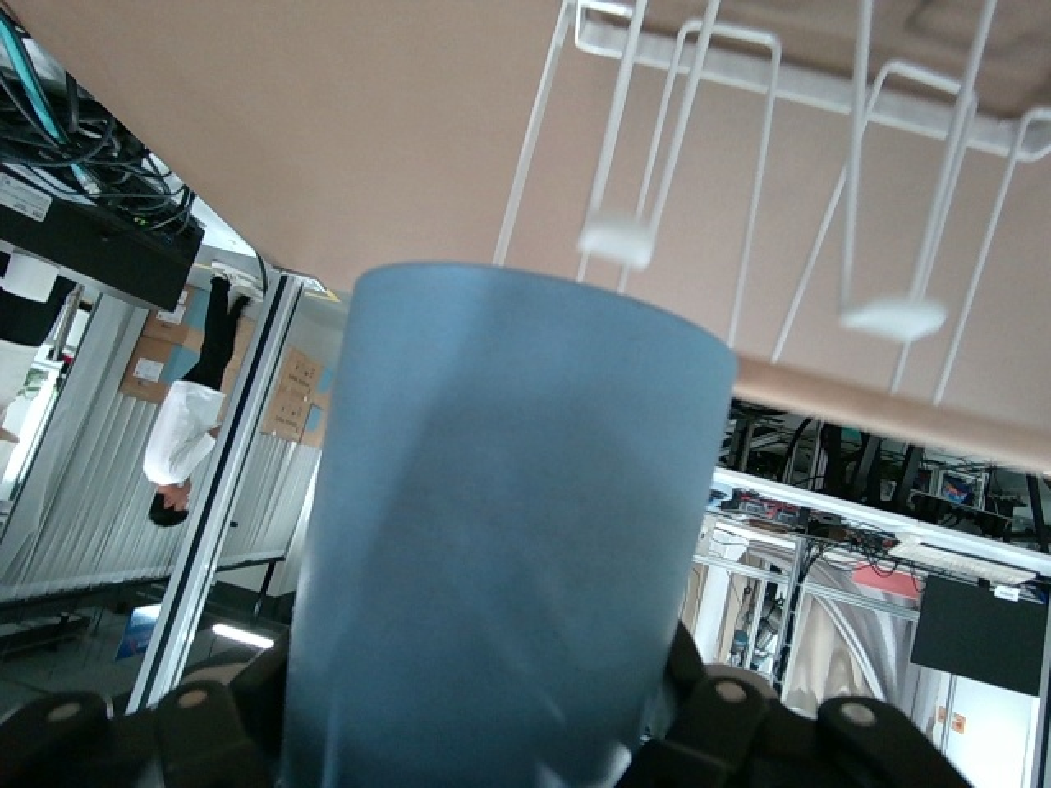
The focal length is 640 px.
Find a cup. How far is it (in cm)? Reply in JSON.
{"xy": [501, 544], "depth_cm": 10.5}
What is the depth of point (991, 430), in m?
0.205
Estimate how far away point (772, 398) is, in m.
0.208
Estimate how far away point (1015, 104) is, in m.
0.290
